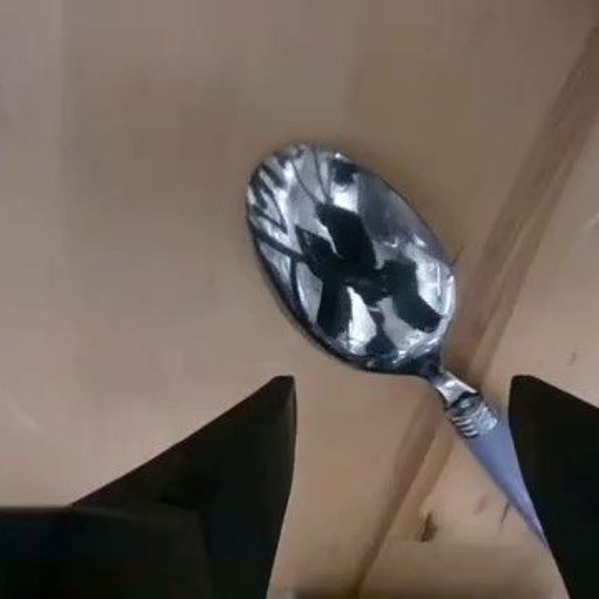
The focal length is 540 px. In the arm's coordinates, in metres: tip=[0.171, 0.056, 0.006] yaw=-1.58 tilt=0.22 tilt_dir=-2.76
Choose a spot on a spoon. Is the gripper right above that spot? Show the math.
Spoon: at (350, 273)
Going straight down, the gripper lands at: (403, 357)
Offset right in the image ≈ -0.011 m
Offset up in the image ≈ 0.021 m
Image right, in the arm's axes = (cos(yaw), sin(yaw)) = (cos(-1.58), sin(-1.58)) = (-0.009, -1.000)
Image up, in the arm's axes = (-sin(yaw), cos(yaw)) = (1.000, -0.009)
Move = offset right × image right + offset up × image up = -0.011 × (-0.009, -1.000) + 0.021 × (1.000, -0.009) = (0.021, 0.011) m
New position = tip + move = (0.171, 0.056) + (0.021, 0.011) = (0.192, 0.067) m
Length of the move = √(0.021² + 0.011²) = 0.024 m
Lined up (within 0.02 m)? 0.024 ≥ 0.02, so no
